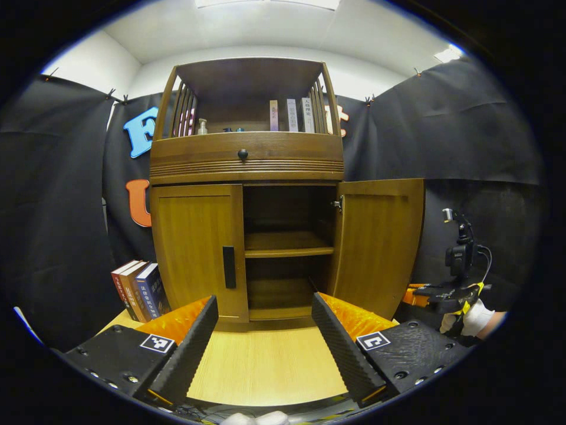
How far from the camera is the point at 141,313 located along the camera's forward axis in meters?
0.453

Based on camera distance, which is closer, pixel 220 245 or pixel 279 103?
pixel 220 245

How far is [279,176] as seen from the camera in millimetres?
472

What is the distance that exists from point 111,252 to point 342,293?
1147mm

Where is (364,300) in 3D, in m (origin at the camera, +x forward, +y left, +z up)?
(0.382, -0.201, -0.237)

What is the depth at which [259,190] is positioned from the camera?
83.6cm

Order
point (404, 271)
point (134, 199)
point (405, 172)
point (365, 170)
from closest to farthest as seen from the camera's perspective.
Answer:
1. point (404, 271)
2. point (134, 199)
3. point (405, 172)
4. point (365, 170)

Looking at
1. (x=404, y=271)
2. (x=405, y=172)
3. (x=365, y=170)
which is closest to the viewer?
(x=404, y=271)

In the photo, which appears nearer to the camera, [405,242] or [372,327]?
[372,327]

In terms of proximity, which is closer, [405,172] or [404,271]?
[404,271]

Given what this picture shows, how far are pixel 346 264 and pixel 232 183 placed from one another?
38.5cm

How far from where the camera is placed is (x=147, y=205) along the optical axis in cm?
82.2

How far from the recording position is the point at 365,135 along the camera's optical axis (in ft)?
3.634

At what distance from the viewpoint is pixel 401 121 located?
0.853 m

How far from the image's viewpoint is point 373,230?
1.237ft

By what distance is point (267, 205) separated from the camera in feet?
2.782

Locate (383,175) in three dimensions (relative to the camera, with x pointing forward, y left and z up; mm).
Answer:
(1109, -672, 277)

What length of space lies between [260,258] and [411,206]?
73.8cm

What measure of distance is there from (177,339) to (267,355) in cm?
55.4

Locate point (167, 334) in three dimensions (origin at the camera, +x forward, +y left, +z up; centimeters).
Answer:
(7.1, 6.5, -8.1)

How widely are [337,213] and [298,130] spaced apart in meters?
0.429

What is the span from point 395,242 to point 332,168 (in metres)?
0.278

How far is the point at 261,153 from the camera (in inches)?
18.18
